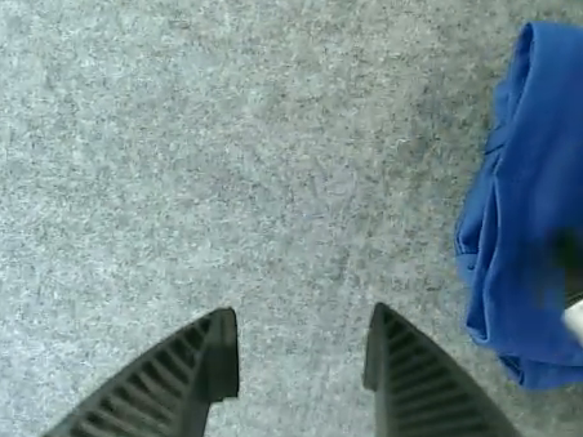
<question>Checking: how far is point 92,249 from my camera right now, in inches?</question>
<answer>About 11.1 in</answer>
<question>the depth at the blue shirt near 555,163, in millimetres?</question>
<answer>About 232 mm</answer>
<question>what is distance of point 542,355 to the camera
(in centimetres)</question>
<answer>About 23.6 cm</answer>
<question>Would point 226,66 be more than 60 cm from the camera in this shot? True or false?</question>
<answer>False</answer>
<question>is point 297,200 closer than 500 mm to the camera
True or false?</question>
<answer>True</answer>
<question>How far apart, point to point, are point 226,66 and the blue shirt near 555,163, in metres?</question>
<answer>About 0.150 m</answer>
